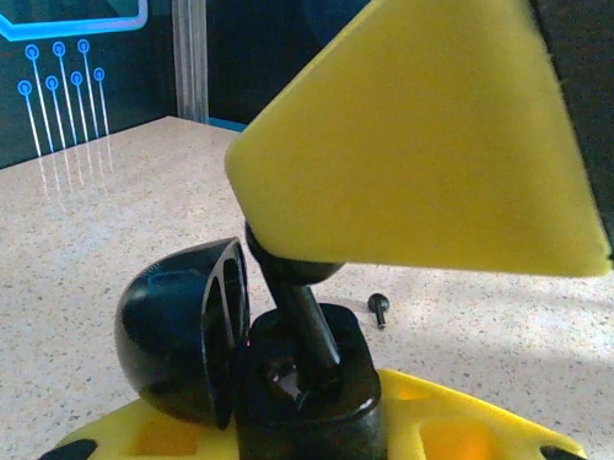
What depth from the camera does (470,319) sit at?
1.201 ft

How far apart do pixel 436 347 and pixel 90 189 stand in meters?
0.40

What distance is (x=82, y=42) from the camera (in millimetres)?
616

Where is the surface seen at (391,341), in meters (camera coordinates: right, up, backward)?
(0.060, -0.079, -0.340)

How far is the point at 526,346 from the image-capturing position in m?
0.34

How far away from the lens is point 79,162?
59.4 centimetres

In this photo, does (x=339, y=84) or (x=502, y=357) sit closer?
(x=339, y=84)

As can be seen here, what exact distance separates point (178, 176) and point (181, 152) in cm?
7.9

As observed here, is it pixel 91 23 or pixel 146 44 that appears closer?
pixel 91 23

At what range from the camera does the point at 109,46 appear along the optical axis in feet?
2.14

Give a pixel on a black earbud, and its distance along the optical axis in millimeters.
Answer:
(310,329), 69 millimeters

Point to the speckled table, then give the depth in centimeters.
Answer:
(64, 230), 44.8 centimeters

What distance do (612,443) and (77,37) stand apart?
68.6 cm

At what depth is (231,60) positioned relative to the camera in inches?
30.06

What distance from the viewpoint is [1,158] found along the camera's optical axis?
22.11 inches

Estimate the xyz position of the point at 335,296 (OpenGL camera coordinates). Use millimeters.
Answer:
(23, -53, -382)

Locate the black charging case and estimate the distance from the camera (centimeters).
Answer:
[311,414], 5.8 centimeters

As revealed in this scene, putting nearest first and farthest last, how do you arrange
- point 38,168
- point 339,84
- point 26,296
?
point 339,84, point 26,296, point 38,168

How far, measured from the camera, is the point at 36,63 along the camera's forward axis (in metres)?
0.57

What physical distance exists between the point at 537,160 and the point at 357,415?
36 millimetres
